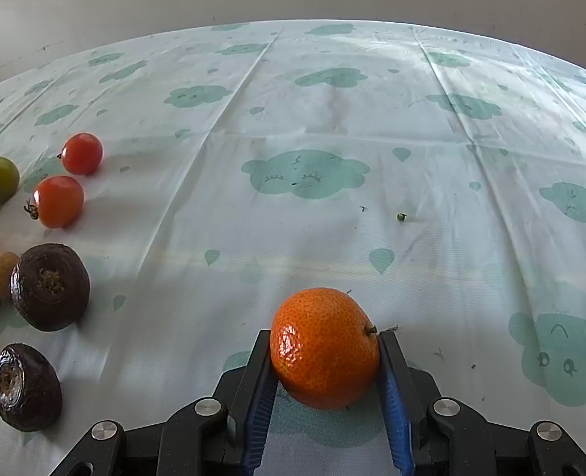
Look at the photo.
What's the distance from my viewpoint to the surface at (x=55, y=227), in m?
Roughly 0.176 meters from the viewpoint.
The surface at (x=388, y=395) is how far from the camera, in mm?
The surface at (x=388, y=395) sits about 89 millimeters away.
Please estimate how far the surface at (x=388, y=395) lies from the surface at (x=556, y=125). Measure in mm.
296 millimeters
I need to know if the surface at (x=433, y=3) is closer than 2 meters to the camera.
Yes.
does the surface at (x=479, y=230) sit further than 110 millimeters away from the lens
Yes.
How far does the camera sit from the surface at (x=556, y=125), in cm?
About 23.8 centimeters from the camera.
